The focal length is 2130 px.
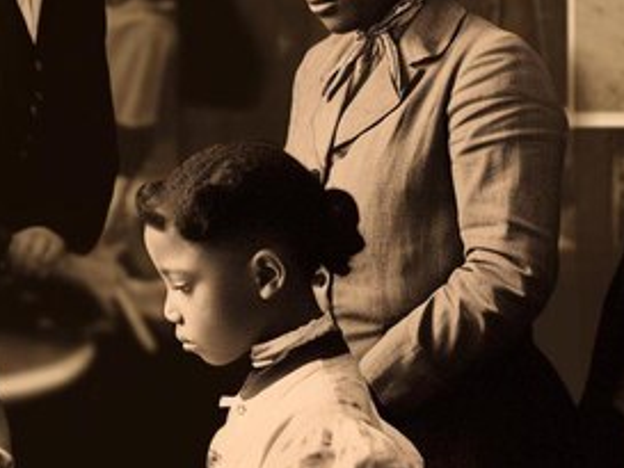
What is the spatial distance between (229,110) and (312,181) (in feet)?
6.20

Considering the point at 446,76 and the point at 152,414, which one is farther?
the point at 152,414

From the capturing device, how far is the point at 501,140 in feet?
9.77

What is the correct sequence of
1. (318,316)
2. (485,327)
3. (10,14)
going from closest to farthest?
(318,316) < (485,327) < (10,14)

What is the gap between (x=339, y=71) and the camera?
315 centimetres

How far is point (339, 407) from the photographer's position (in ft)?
6.91

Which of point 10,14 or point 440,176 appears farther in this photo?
point 10,14

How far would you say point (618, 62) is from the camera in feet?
14.1

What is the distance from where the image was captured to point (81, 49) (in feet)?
13.3

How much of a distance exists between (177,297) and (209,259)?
0.06 m

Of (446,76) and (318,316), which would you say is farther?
(446,76)

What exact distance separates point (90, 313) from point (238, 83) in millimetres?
533

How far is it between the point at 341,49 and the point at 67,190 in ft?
2.95

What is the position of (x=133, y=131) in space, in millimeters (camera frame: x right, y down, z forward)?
(-343, -198, 4098)

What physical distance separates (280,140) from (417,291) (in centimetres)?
118

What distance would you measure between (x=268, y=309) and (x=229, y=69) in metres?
1.99

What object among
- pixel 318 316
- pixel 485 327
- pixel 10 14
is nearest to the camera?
pixel 318 316

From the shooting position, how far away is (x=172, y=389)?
4132 mm

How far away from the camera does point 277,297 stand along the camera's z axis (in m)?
2.19

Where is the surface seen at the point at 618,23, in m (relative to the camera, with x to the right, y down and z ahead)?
(0.61, -0.42, 4.28)

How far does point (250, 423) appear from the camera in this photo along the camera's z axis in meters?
2.16

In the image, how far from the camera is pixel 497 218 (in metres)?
2.96

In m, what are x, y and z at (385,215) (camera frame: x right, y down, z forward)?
(0.10, -0.03, 3.01)
